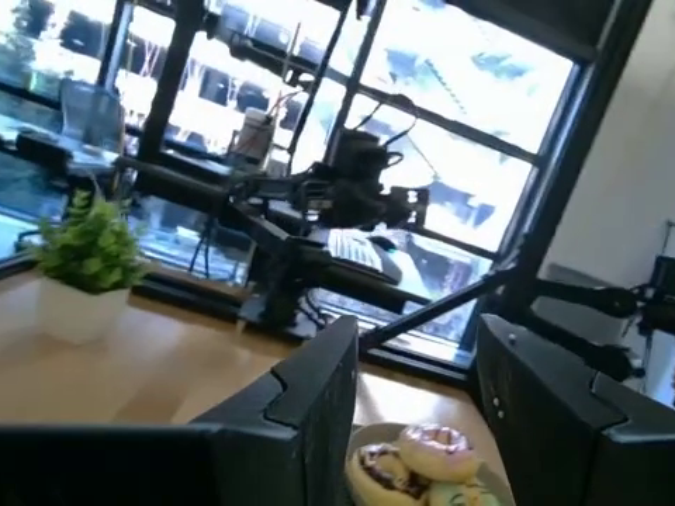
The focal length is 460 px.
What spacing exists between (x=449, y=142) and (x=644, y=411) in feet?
9.73

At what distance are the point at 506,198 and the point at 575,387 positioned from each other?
3.12 meters

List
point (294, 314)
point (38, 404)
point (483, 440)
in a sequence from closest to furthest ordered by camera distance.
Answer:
point (38, 404), point (483, 440), point (294, 314)

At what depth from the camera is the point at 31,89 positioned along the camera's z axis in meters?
2.94

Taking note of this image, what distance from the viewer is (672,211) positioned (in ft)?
8.37

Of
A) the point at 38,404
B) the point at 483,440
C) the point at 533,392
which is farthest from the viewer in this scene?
the point at 483,440

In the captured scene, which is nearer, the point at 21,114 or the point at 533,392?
the point at 533,392

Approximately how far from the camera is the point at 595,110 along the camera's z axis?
718mm

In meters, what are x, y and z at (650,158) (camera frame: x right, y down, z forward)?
(1.834, -0.558, 2.499)

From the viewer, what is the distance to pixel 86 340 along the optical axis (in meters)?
0.59

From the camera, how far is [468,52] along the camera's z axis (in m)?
2.70

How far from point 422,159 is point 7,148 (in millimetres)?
2093

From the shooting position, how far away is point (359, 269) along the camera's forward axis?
1.10m

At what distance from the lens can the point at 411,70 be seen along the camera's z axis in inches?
107.03

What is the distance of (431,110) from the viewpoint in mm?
2789

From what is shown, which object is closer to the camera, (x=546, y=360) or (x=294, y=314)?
(x=546, y=360)

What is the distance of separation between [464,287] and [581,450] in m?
0.79

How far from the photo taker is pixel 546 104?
9.196ft

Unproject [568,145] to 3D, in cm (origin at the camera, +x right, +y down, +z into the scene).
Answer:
(39.0, -18.2, 73.4)

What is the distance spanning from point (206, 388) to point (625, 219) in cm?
278.8

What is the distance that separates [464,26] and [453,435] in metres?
2.73

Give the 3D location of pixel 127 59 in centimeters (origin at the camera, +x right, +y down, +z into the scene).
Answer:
(-128.2, -118.7, 291.4)

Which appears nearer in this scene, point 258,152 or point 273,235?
point 273,235
